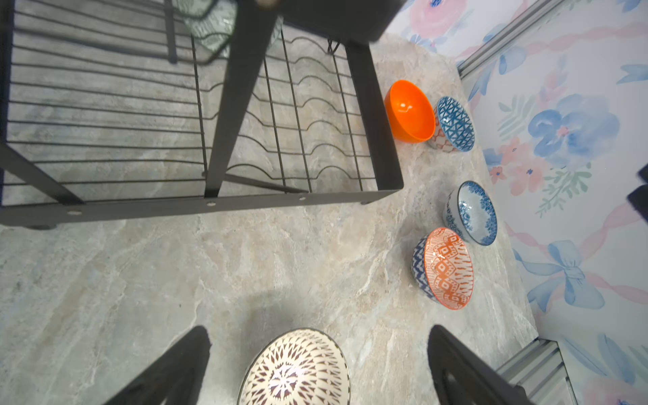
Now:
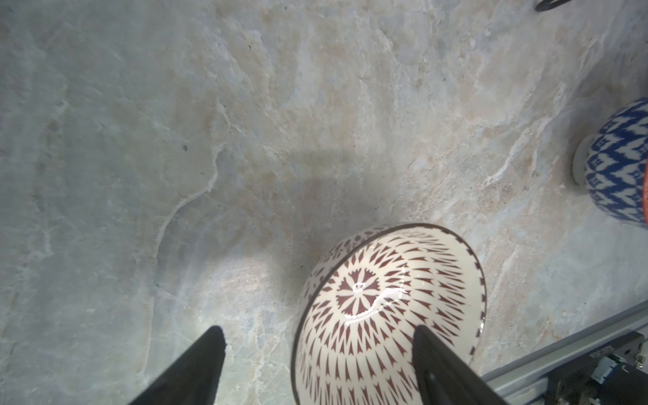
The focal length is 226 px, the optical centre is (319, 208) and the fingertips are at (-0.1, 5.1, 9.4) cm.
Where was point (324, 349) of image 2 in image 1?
out of view
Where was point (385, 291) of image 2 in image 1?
[301, 377]
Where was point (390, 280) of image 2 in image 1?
[303, 368]
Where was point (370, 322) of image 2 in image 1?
[293, 402]
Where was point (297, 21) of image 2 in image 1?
[240, 234]
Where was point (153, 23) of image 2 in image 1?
[171, 250]
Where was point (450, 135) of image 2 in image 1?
[330, 270]
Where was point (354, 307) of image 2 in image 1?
[281, 392]
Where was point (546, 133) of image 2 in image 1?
[389, 258]
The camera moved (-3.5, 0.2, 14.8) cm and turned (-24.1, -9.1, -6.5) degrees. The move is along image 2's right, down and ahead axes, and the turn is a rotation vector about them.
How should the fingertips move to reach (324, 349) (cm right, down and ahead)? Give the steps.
Match in image 1: out of view, so can't triangulate
Depth: about 14.4 cm
Right of the camera: about 0.4 cm
Down from the camera: about 8.4 cm
From the fingertips = (right, down, depth) - fingertips = (0.4, 8.4, 14.4) - (-0.1, 5.1, 9.4) = (0.5, 3.3, 5.0) cm
Would closing now pinch that exact spot? no
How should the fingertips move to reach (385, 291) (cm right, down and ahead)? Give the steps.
Match in image 1: (301, 377)
Lens distortion: small
Without the rotation = (301, 377) rotated by (24.1, 9.1, 6.5) degrees = (327, 258)
Shift in x = 327 - 385 = -58 px
Pixels from centre = 327 - 319 = 8 px
Depth = (focal length * move right - pixels from centre * move ahead) / shift = (226 * (-3.5) - 8 * 14.8) / (-58) = (-791 - 118.4) / (-58) = -909.4 / (-58) = 15.7 cm
Right of the camera: about 4.6 cm
Down from the camera: about 5.4 cm
From the fingertips = (right, down, depth) - fingertips = (4.6, 5.4, 15.7) - (-0.1, 5.1, 9.4) = (4.7, 0.3, 6.3) cm
Would closing now pinch that exact spot? no
